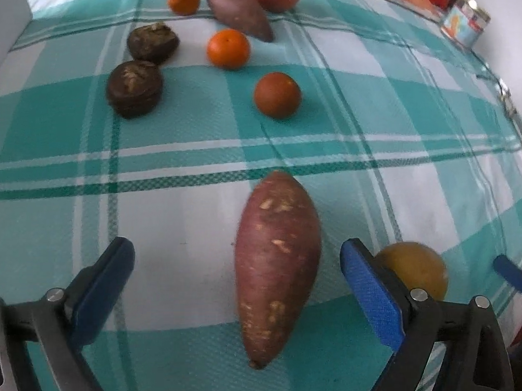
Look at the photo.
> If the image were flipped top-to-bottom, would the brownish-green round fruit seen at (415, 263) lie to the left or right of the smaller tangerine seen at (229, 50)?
right
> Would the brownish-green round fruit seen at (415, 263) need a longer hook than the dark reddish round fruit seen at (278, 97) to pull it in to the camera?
no
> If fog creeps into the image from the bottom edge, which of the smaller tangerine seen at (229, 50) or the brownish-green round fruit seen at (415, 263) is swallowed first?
the brownish-green round fruit
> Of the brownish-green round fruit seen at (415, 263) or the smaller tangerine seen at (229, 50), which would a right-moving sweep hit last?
the brownish-green round fruit
